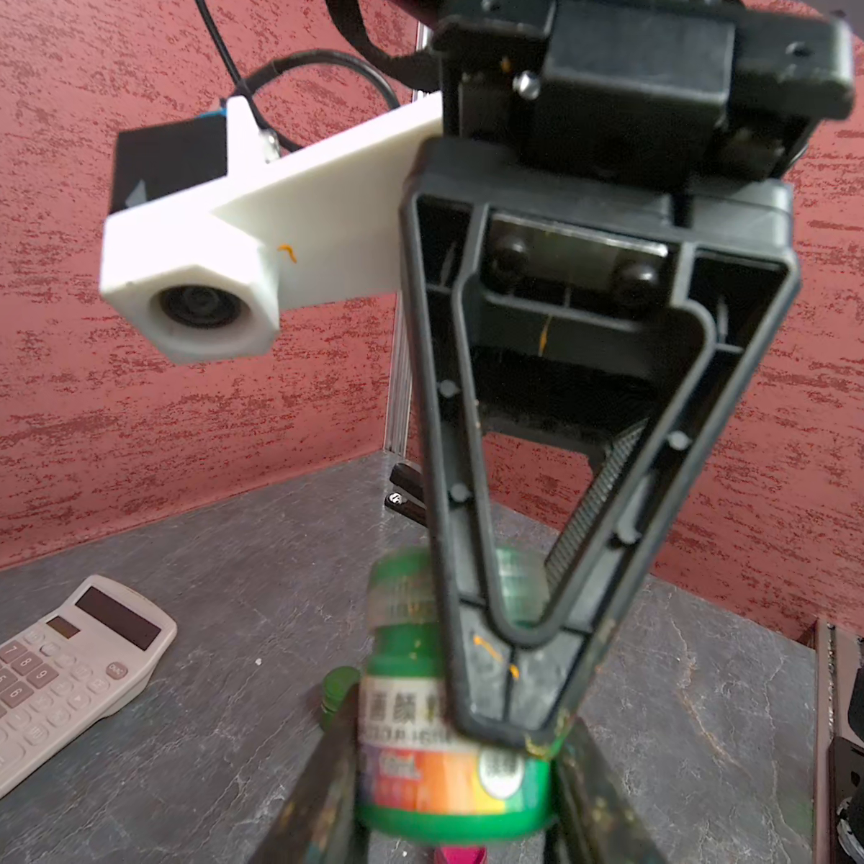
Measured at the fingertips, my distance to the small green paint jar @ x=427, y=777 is 2.9 cm.
